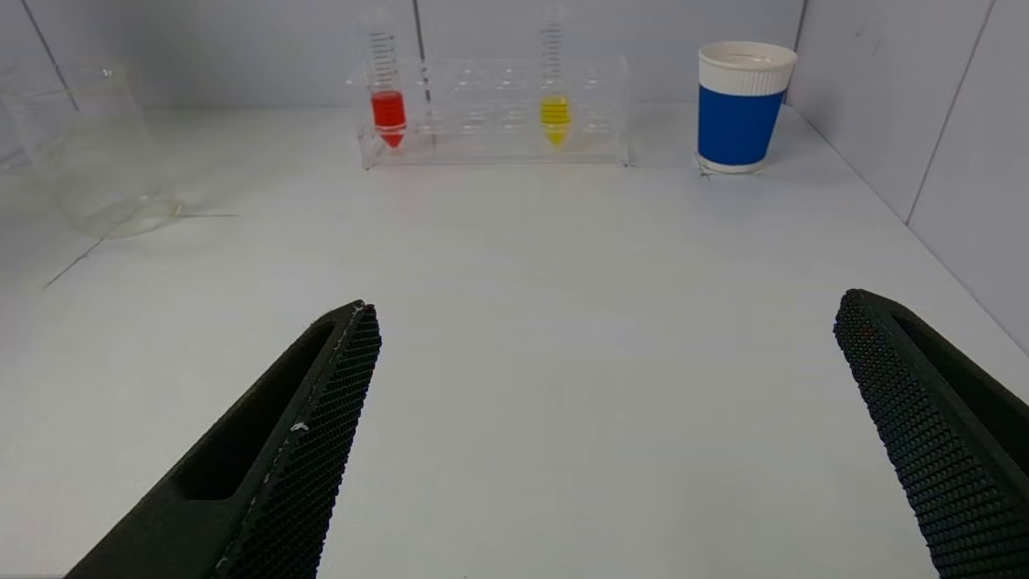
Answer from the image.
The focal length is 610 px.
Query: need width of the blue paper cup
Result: 2.4 inches
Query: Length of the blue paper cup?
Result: 4.4 inches
